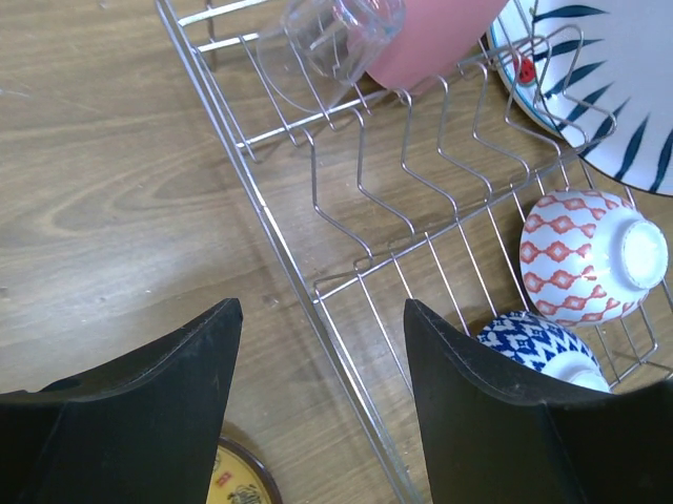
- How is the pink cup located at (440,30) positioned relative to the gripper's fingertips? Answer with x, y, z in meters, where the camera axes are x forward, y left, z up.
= (0.085, -0.064, 0.148)
